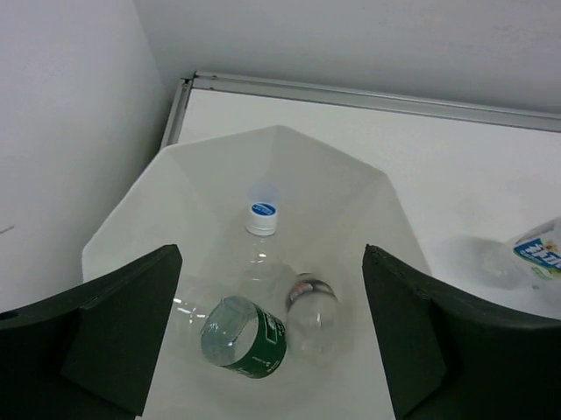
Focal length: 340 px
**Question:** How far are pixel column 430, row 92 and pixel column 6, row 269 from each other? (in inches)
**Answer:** 28.3

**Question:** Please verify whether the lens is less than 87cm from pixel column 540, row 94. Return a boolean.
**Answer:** true

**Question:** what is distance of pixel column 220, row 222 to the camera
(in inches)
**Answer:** 13.4

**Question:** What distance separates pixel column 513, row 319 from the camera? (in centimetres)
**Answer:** 6.7

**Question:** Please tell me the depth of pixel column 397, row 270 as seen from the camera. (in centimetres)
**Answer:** 10.9

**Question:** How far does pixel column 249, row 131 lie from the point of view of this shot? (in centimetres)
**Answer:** 24.9

